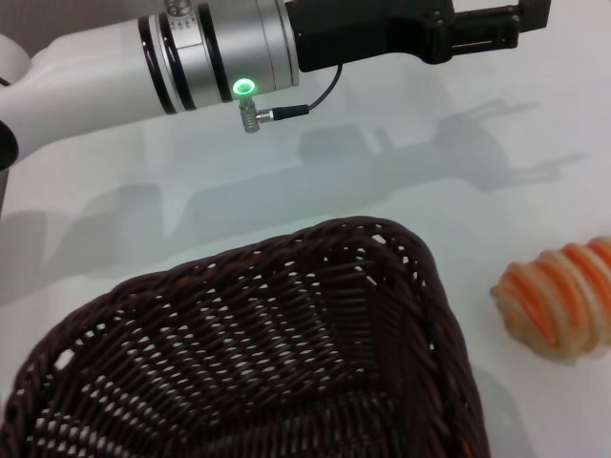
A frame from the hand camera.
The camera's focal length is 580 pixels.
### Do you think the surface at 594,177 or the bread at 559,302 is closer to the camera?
The bread at 559,302

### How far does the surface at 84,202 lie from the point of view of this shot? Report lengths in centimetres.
Approximately 49.8 centimetres

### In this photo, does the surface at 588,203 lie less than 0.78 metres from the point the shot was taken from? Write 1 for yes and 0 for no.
1

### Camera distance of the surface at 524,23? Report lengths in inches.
Approximately 12.3 inches

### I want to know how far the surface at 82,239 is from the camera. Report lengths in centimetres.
Approximately 47.4 centimetres

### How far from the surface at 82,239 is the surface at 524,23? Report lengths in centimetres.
Approximately 36.1 centimetres

